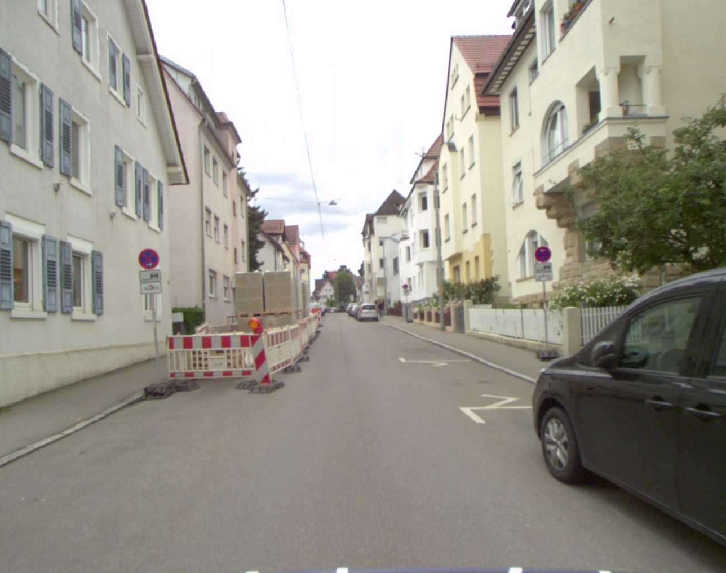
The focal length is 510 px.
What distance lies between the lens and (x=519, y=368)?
12.7 meters

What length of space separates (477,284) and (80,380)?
21839 mm

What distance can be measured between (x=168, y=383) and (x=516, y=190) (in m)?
16.7

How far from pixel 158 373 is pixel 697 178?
12.1 metres

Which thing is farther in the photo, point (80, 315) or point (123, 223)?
point (123, 223)

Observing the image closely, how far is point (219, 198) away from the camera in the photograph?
1007 inches

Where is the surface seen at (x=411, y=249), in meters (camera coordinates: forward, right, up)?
(54.76, 5.01, 3.77)

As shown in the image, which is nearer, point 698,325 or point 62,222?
point 698,325

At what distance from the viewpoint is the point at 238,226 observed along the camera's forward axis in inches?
1204

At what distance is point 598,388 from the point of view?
3.74 m

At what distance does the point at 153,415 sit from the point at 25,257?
410 cm

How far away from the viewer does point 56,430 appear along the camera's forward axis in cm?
756

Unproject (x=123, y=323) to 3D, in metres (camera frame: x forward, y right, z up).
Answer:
(13.39, -6.41, -0.99)

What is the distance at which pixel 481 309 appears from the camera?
74.7ft

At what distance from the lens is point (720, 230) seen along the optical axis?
22.9 feet

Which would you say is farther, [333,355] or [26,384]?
[333,355]

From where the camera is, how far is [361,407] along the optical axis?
8.32 meters

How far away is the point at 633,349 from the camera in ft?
11.9

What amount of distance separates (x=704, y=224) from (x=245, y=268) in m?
27.7

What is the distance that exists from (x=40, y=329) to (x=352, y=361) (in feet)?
26.5

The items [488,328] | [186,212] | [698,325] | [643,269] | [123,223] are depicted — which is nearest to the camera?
[698,325]

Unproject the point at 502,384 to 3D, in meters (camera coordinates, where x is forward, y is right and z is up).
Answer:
(10.60, 2.84, -2.04)

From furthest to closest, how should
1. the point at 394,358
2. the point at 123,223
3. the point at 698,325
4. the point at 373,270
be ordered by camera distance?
the point at 373,270
the point at 394,358
the point at 123,223
the point at 698,325
